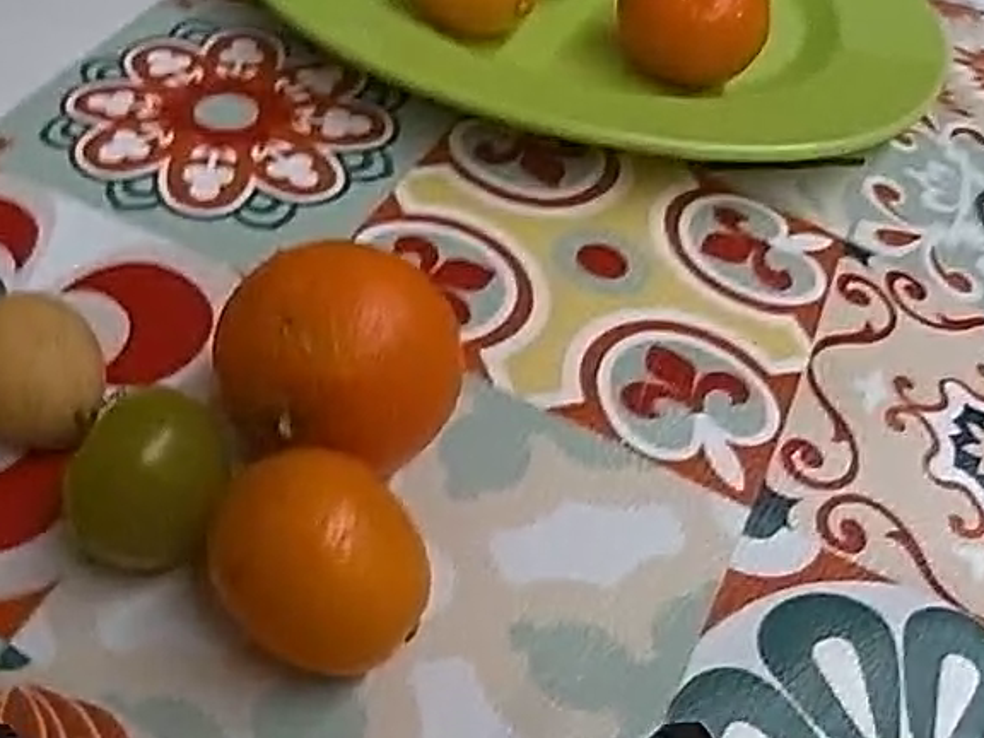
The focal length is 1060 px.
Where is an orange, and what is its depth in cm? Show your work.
Location: (315, 552)
Opposite edges: (246, 469), (388, 655)
Apparent size = √((388 − 246)² + (655 − 469)²) = 234 px
True size ≈ 3.4 cm
Distance from the camera = focal length × true size ÷ apparent size = 1060 × 3.4 ÷ 234 = 15.4 cm
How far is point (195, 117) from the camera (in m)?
0.25
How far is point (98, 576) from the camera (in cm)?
17.5
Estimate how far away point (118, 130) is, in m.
0.25
